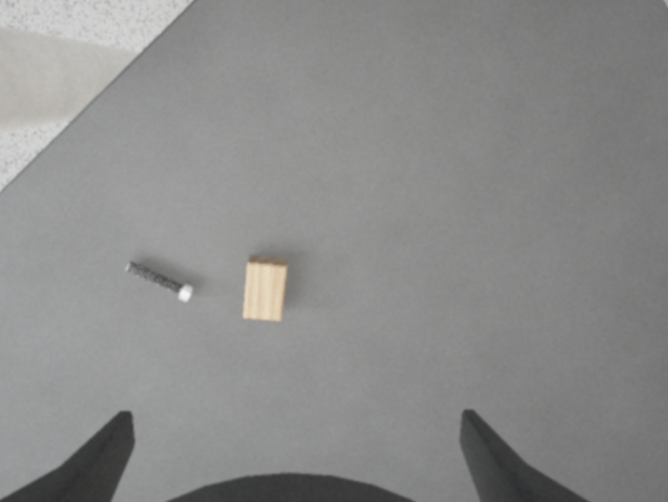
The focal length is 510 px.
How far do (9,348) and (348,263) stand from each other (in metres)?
0.23

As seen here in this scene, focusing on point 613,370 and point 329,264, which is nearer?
point 329,264

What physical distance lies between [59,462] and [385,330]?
25.5cm

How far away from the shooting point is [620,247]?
34.7 cm

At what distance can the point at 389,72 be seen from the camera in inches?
11.83

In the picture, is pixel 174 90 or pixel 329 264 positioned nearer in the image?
pixel 174 90

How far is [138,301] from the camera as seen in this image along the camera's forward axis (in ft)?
1.10

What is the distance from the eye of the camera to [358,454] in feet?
1.26

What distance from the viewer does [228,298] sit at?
0.34 m

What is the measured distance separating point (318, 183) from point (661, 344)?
27.4cm

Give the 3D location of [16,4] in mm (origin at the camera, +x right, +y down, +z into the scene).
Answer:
(-681, -527, 1074)

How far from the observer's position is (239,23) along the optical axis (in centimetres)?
28.6

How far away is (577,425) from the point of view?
391mm

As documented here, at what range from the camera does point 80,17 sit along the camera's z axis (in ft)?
3.58

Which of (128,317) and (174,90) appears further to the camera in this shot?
(128,317)

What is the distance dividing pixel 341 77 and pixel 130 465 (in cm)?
31.0

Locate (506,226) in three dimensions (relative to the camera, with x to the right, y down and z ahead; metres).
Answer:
(0.113, -0.016, 0.336)
